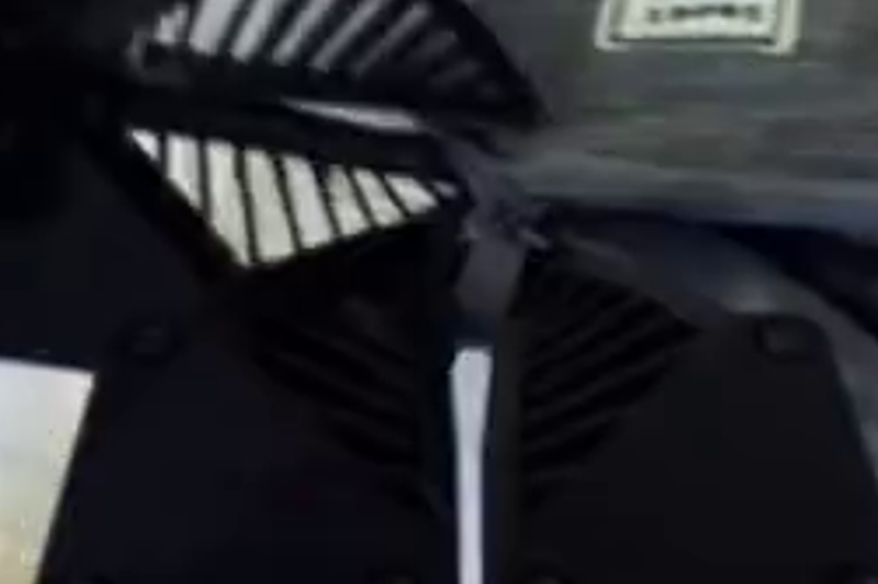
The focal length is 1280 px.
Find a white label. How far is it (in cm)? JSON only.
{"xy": [701, 12], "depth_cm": 23.5}
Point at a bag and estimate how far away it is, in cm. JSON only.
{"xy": [785, 92], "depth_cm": 21.3}
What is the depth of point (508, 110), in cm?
21.6
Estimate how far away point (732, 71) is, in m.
0.220
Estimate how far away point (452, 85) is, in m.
0.214
